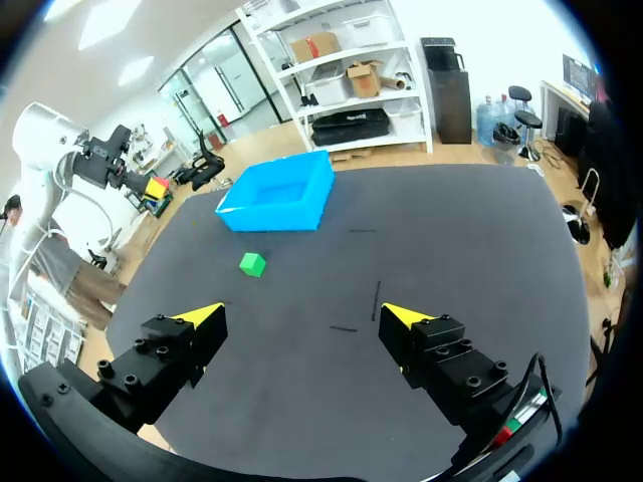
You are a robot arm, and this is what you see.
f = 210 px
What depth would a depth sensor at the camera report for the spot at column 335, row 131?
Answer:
~175.1 centimeters.
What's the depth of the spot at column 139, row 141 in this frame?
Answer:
~321.9 centimeters.
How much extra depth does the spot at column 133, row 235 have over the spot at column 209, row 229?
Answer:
~174.8 centimeters.
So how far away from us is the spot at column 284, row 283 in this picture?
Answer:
~33.6 centimeters.
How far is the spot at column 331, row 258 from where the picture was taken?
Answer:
~33.5 centimeters.
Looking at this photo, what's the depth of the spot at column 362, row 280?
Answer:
~28.9 centimeters.
